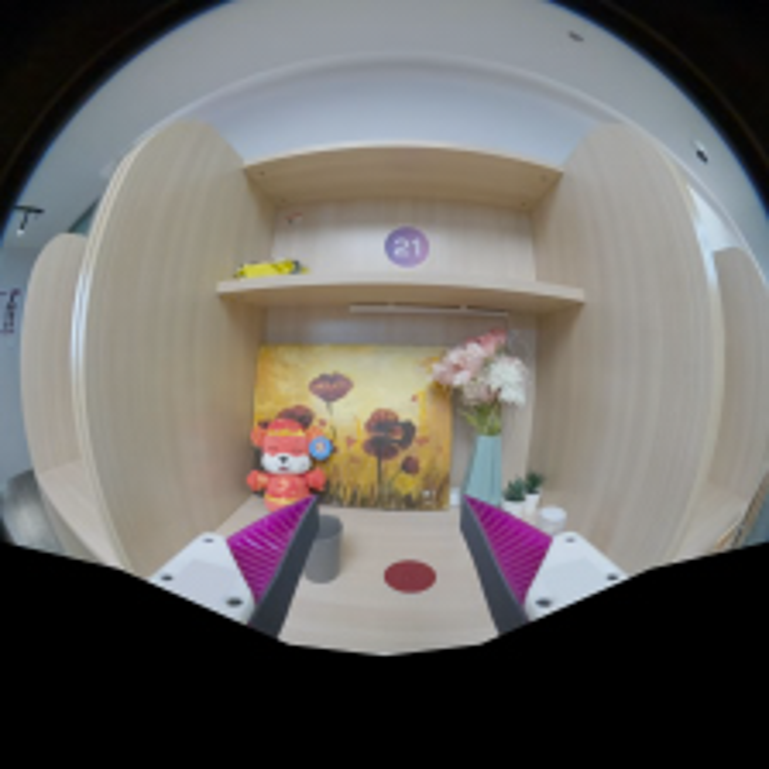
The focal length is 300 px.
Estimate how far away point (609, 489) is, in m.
0.376
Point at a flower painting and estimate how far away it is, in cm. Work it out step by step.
Pixel: (389, 423)
Endpoints: (353, 348), (353, 506)
Apparent size = 506 − 348 = 158 px
Actual size ≈ 38.8 cm
Depth = focal length × actual size / apparent size = 300 × 38.8 / 158 = 73.7 cm
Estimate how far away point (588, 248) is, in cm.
43.7
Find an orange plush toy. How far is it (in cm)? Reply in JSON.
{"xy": [290, 451], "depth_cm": 61.5}
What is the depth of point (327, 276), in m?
0.515
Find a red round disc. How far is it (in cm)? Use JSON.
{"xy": [403, 575], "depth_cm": 44.2}
